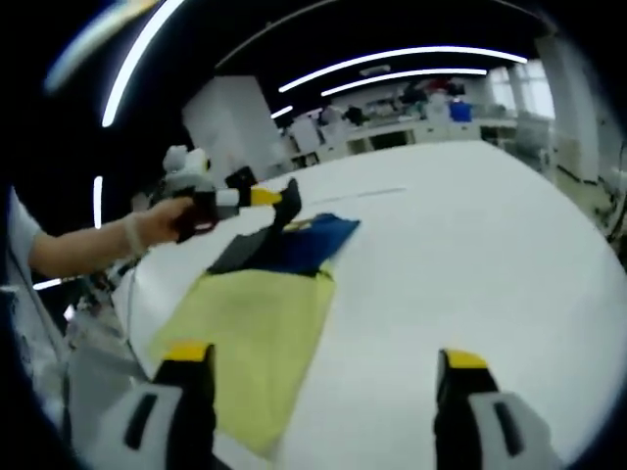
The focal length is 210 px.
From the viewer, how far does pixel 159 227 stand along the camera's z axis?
0.22m

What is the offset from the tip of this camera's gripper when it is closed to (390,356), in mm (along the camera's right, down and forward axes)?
(51, 40, 39)

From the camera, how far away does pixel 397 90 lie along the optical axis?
4.54 metres

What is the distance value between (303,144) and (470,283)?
8.476ft

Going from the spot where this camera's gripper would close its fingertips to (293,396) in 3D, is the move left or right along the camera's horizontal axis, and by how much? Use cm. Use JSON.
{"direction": "left", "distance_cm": 3.9}

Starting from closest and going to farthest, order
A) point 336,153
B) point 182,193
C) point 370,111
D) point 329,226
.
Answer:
point 182,193 < point 329,226 < point 336,153 < point 370,111

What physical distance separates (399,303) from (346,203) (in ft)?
1.11

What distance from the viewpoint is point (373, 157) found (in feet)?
2.87

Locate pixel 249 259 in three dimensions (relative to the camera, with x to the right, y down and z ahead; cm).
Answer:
(-15.2, 1.2, 40.8)

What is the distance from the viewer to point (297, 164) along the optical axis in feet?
10.05

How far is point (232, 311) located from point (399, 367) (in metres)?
0.26

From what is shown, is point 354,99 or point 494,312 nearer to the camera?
point 494,312

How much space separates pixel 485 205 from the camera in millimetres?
291

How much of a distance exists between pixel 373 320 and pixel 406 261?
9.9 centimetres

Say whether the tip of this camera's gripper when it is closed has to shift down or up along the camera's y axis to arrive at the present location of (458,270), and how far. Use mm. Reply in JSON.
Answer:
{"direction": "up", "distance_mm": 35}

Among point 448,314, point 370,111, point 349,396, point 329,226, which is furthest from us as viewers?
point 370,111

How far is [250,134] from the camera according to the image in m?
2.50

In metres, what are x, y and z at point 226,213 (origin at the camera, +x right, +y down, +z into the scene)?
(-0.135, -0.057, 0.264)

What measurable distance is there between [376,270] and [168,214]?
0.30 m

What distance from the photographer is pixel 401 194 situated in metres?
0.44

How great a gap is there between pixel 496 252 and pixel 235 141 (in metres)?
3.04

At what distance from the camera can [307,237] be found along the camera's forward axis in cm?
39.7

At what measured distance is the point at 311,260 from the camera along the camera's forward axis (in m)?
0.33

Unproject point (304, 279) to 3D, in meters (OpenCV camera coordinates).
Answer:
(-0.028, 0.038, 0.304)

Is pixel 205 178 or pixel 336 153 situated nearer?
pixel 205 178

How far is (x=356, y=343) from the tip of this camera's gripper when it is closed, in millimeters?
77

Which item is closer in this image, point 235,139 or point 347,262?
point 347,262
